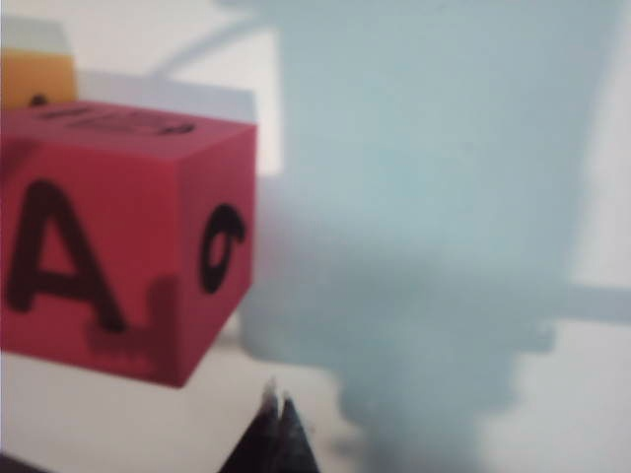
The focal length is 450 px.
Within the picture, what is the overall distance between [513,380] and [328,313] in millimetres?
61

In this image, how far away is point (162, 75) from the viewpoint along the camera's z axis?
0.125 m

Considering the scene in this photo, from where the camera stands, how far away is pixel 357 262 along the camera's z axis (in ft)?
0.444

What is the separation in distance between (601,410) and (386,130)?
110 millimetres

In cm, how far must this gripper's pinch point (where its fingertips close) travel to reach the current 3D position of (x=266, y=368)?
6.0

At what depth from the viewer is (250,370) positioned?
15.6 cm

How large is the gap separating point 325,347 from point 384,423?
0.115 feet

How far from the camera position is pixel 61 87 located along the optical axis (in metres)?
0.127

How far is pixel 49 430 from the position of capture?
0.602 feet

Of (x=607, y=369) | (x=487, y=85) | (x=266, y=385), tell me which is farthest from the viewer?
(x=266, y=385)

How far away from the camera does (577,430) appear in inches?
5.65

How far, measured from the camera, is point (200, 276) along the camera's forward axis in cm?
10.2

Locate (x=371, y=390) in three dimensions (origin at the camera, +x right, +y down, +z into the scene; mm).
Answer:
(17, 52, 151)

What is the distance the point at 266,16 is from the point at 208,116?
0.031 m

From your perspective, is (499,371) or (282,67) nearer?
(282,67)

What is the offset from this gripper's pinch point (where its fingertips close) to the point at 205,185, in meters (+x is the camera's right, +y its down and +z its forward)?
(-0.016, -0.048, 0.002)

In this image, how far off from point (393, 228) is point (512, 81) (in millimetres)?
48

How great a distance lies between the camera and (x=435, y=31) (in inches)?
4.35

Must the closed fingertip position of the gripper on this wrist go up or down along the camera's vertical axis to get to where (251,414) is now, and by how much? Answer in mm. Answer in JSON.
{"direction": "down", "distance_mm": 28}

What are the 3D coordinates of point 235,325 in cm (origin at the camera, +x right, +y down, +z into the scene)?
(-2.9, 3.0, 15.1)

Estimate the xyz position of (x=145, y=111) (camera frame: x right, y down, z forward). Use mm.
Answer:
(-49, -34, 126)

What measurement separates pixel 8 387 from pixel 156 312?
132mm

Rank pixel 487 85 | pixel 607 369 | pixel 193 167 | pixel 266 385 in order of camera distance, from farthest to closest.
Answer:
pixel 266 385 → pixel 607 369 → pixel 487 85 → pixel 193 167

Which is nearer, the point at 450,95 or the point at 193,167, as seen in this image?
the point at 193,167

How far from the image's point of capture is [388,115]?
4.69 inches

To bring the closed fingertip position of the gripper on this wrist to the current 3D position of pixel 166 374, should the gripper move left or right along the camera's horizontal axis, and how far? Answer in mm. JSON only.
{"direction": "left", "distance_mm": 25}

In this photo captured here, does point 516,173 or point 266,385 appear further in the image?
point 266,385
